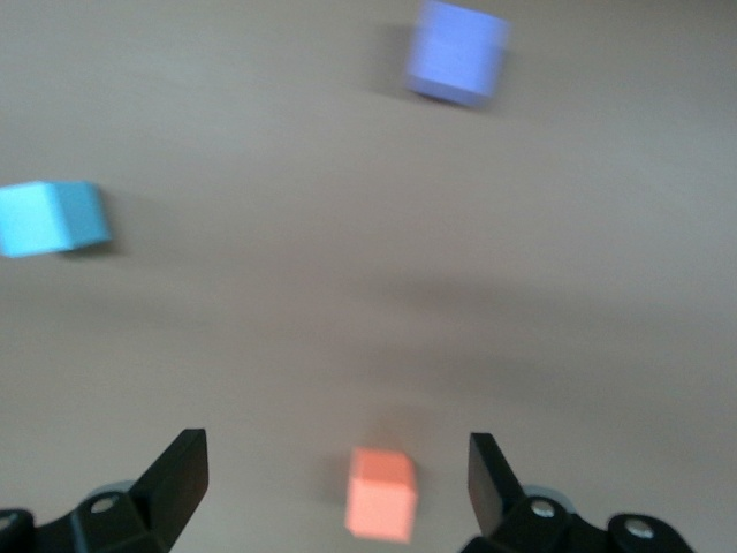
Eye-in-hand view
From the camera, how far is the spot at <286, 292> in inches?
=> 18.7 inches
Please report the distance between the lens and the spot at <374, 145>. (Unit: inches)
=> 17.4 inches
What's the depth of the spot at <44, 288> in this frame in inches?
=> 18.6 inches
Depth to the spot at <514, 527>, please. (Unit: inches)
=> 3.9 inches
